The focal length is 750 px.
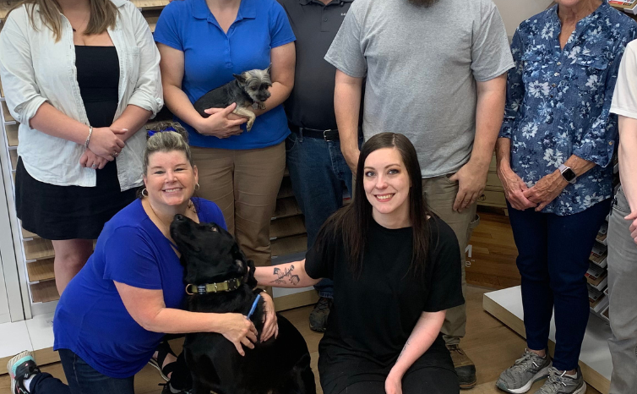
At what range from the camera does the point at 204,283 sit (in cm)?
221

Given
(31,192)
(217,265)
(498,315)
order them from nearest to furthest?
(217,265)
(31,192)
(498,315)

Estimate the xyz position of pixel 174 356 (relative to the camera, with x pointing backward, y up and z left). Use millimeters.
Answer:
(-2888, -622, 563)

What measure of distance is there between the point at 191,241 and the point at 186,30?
2.98 feet

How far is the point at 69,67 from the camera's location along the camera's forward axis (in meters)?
2.46

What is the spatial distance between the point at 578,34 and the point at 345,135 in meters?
0.81

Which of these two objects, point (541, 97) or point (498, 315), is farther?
point (498, 315)

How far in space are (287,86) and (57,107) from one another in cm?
82

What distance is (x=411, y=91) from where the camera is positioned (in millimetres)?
2502

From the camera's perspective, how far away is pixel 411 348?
7.44 ft

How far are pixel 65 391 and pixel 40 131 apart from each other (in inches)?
34.9

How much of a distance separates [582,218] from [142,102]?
1516mm

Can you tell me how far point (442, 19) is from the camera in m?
2.46

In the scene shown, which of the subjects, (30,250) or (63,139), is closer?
(63,139)

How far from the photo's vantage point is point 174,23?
8.83 ft

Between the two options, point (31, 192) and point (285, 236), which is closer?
point (31, 192)

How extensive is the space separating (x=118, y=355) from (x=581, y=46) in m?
1.74

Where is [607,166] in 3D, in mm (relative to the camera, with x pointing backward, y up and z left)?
(-2461, 95, -929)

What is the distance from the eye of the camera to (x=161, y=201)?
218cm

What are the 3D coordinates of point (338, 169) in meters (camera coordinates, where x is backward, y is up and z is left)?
(-2.91, 0.11, -0.08)

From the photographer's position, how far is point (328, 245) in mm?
2316

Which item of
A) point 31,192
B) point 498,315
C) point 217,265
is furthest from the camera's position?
point 498,315

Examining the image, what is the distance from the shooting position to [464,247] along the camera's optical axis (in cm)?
277
